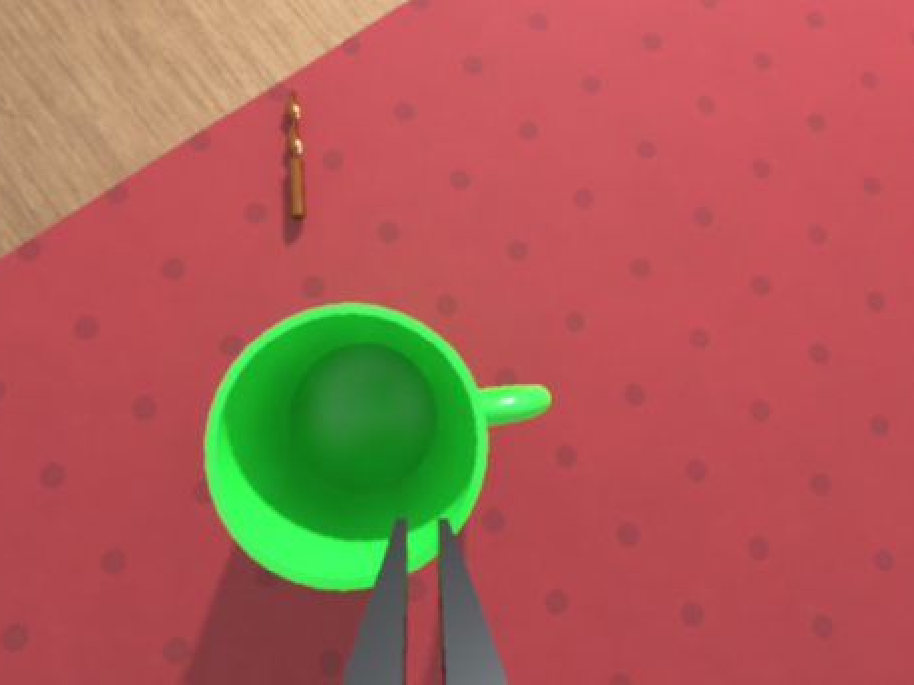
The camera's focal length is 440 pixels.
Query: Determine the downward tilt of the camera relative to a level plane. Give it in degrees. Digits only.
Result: 79
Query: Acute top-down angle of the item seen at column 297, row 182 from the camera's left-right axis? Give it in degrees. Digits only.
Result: 85
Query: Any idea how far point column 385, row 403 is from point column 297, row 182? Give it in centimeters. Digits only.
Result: 13.2
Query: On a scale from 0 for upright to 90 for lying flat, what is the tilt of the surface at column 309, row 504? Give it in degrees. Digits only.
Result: 0
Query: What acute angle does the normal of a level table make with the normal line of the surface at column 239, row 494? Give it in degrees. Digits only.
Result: 90
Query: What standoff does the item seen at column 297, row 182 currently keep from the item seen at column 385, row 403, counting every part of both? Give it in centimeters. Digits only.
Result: 7.4
